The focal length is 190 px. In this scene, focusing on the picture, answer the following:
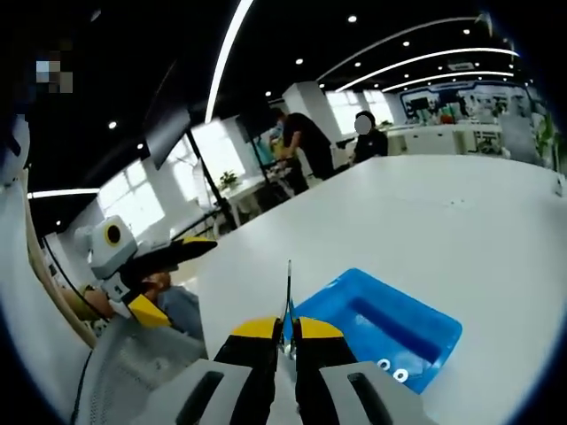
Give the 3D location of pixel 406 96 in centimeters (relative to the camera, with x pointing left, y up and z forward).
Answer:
(-396.1, 430.5, 408.3)

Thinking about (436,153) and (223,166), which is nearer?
(436,153)

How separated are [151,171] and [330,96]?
4.75 m

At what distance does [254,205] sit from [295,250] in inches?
98.25

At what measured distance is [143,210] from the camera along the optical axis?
10.503ft

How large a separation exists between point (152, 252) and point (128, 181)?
14.373 feet

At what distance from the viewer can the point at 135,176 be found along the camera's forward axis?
9.805ft

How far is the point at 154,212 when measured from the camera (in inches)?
131.33

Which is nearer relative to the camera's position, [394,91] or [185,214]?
[185,214]

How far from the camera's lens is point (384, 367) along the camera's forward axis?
133 millimetres

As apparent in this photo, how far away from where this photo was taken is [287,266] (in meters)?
0.40

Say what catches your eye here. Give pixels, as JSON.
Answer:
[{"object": "tweezers", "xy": [289, 300]}]

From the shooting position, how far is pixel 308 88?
301.9 centimetres

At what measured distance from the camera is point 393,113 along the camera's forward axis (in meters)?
4.76

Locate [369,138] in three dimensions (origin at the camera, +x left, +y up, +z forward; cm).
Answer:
(-86.4, 90.7, 164.4)

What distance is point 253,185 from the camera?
2.05 metres

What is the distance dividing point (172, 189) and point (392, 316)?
13.945 feet

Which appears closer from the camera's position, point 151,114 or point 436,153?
point 151,114
